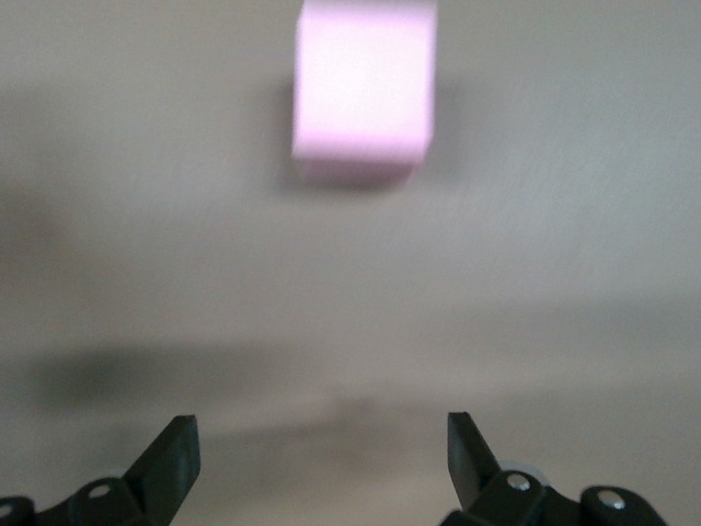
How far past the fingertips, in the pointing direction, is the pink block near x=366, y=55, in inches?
about 1.5 inches
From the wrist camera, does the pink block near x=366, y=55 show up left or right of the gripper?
right
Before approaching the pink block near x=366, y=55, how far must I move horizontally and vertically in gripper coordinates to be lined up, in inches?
right: 0.7 inches and up: 5.8 inches
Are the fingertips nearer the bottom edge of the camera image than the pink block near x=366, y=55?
yes
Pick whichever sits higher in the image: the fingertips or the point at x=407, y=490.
the fingertips
